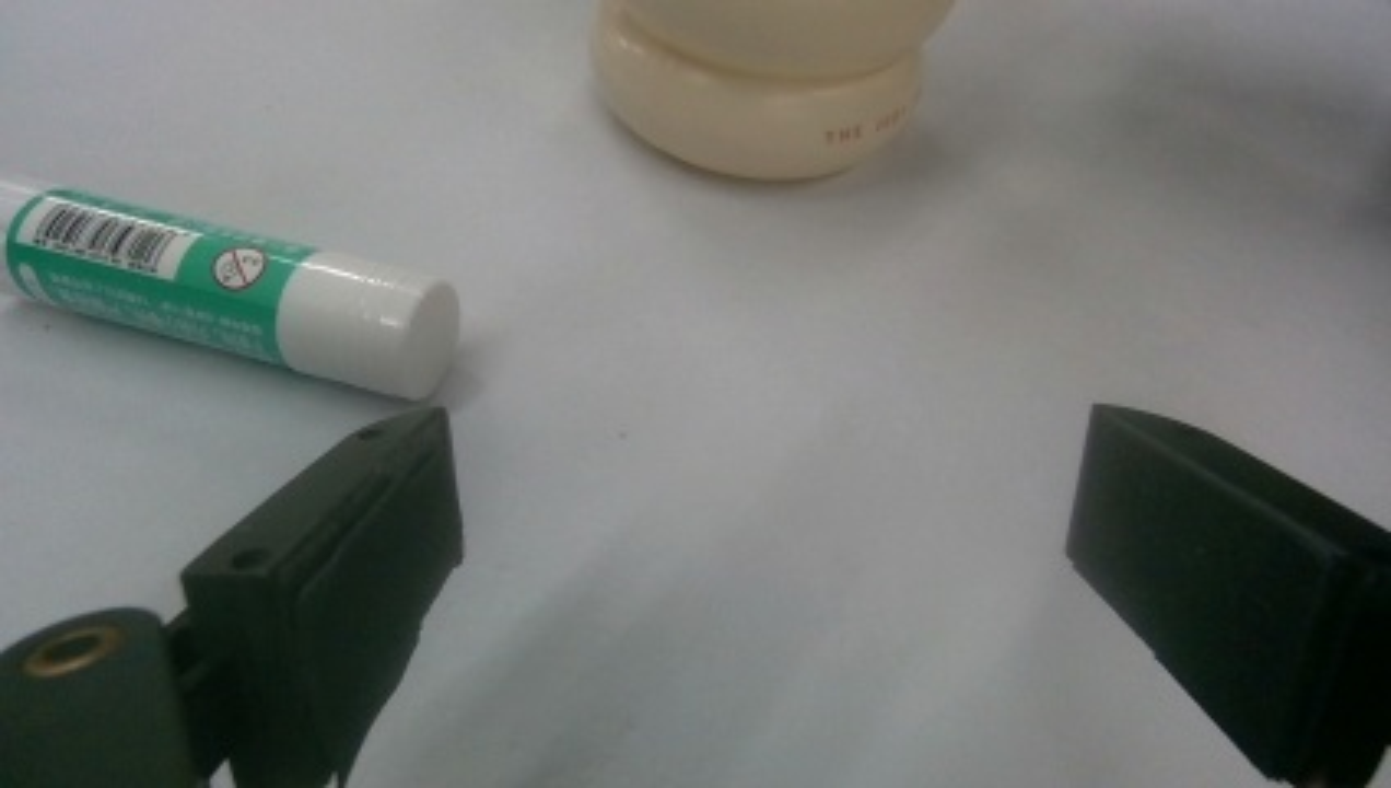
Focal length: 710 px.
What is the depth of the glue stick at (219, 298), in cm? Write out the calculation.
Actual size ≈ 2.3 cm
Endpoints: (208, 345), (236, 230)
Size in the image = sqrt((236 - 208)^2 + (345 - 230)^2) = 118 px
Distance = focal length * actual size / size in the image = 710 * 2.3 / 118 = 13.8 cm
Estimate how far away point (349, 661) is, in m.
0.064
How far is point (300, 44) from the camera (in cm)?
22.5
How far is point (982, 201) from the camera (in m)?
0.215
